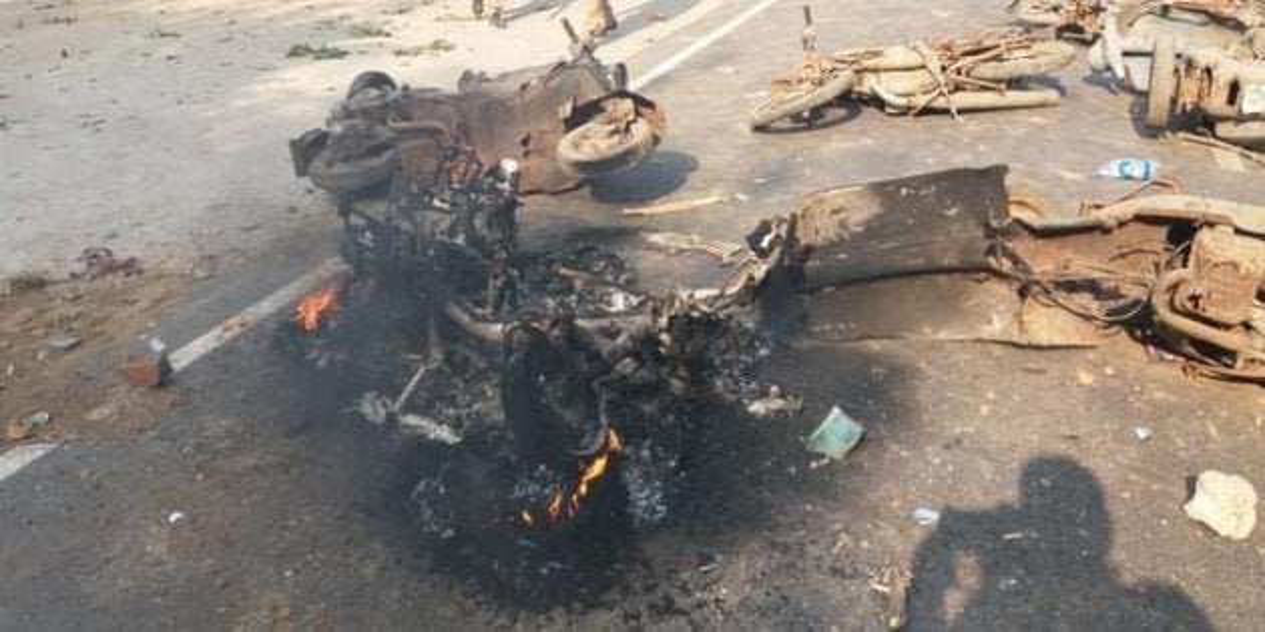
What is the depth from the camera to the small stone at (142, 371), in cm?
531.6
